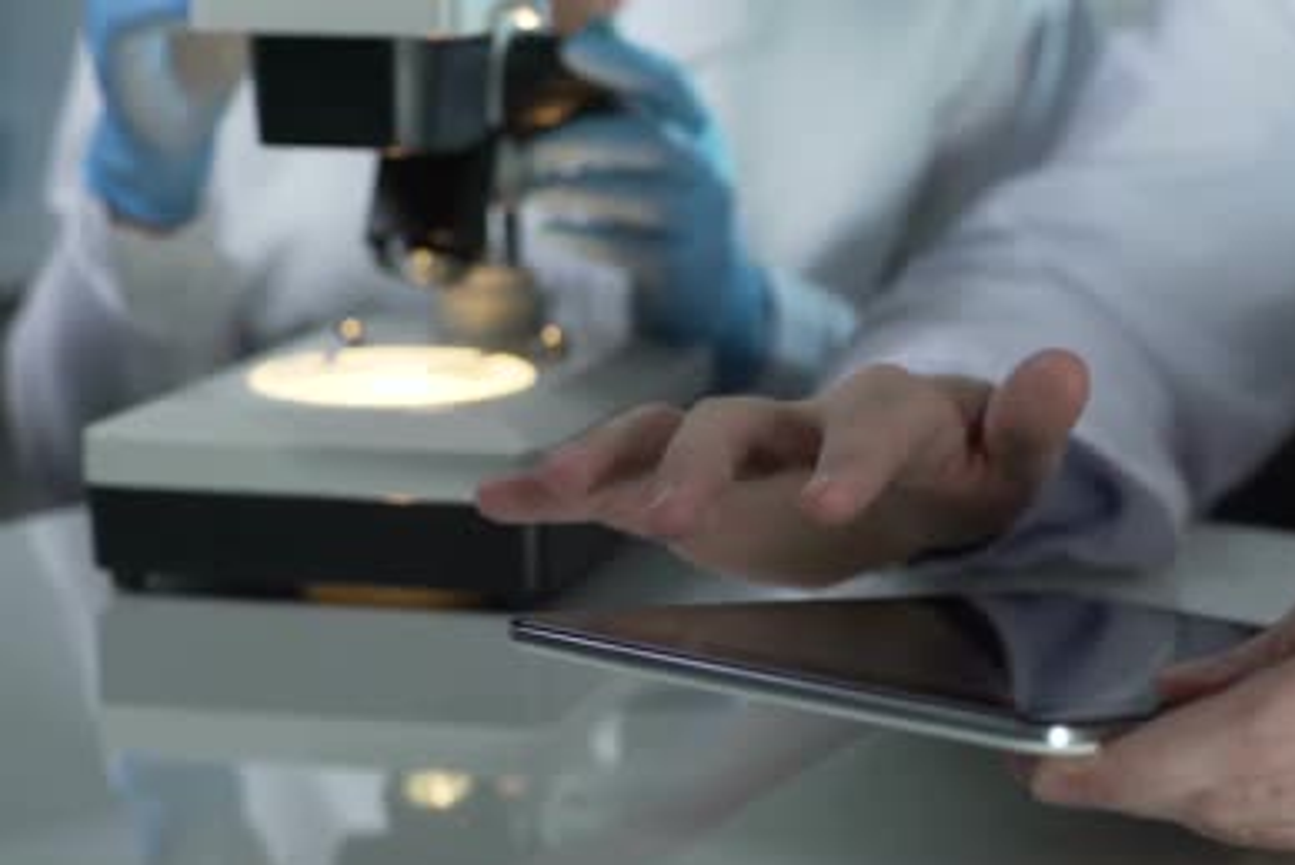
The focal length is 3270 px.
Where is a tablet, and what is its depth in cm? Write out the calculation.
Position in the image: (916, 659)
Edges: (515, 632), (1243, 639)
Span in pixels = √((1243 − 515)² + (639 − 632)²) = 728 px
Actual span ≈ 19.9 cm
Depth = focal length × actual span ÷ span in pixels = 3270 × 19.9 ÷ 728 = 89.4 cm
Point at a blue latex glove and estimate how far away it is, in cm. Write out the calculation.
Position in the image: (655, 205)
Edges: (572, 38), (745, 385)
Span in pixels = √((745 − 572)² + (385 − 38)²) = 388 px
Actual span ≈ 16.7 cm
Depth = focal length × actual span ÷ span in pixels = 3270 × 16.7 ÷ 388 = 140.7 cm
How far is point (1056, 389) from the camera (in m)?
1.061
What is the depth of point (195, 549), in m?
1.129
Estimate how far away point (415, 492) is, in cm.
111.5
